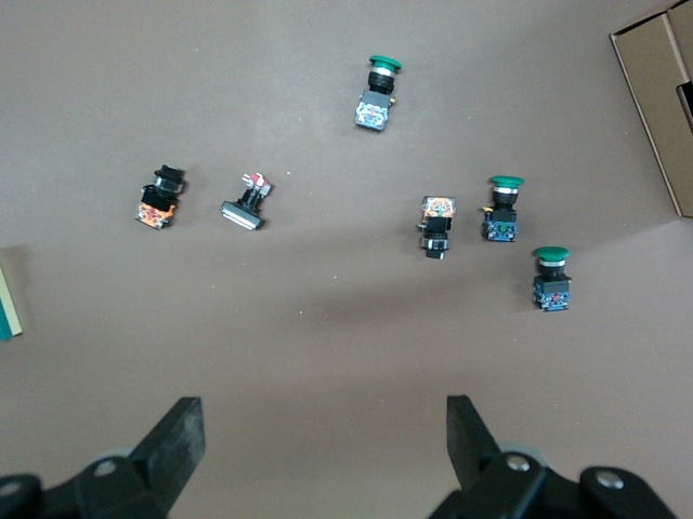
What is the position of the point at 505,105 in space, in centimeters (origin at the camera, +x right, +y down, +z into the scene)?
(18.8, -18.8, 50.2)

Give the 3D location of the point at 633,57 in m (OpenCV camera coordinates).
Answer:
(0.320, -0.229, 0.467)

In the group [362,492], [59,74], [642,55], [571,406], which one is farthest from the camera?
[362,492]

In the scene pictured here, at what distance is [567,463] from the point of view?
0.606 metres

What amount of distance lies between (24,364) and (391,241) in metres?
0.545

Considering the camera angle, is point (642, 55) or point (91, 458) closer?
point (642, 55)

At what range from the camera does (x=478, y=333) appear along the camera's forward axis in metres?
0.565

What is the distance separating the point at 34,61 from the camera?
501 mm

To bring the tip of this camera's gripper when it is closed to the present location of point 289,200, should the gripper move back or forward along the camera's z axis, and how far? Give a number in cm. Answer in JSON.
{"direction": "forward", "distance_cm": 36.8}

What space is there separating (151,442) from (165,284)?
47.7 cm

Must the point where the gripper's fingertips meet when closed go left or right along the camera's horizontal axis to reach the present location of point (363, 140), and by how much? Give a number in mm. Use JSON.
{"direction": "right", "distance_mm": 28}

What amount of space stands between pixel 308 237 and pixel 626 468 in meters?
0.570

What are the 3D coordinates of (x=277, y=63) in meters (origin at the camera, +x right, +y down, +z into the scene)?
(-0.085, -0.236, 0.497)

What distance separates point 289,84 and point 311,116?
0.044 meters

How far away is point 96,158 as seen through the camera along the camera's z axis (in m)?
0.525

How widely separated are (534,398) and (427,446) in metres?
0.166

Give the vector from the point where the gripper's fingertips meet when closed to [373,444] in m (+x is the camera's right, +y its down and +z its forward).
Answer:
(0.045, 0.207, 0.442)

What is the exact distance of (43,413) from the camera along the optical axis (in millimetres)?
605

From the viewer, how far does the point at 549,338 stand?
1.853ft

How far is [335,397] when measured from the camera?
1.936ft

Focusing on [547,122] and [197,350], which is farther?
[197,350]

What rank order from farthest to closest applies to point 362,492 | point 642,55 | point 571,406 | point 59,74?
point 362,492 → point 571,406 → point 59,74 → point 642,55

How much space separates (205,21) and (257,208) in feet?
0.740

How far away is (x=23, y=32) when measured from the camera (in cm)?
49.4

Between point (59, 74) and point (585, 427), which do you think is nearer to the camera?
point (59, 74)

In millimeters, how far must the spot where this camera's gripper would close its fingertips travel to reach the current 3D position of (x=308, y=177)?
399

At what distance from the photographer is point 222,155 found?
52.1cm
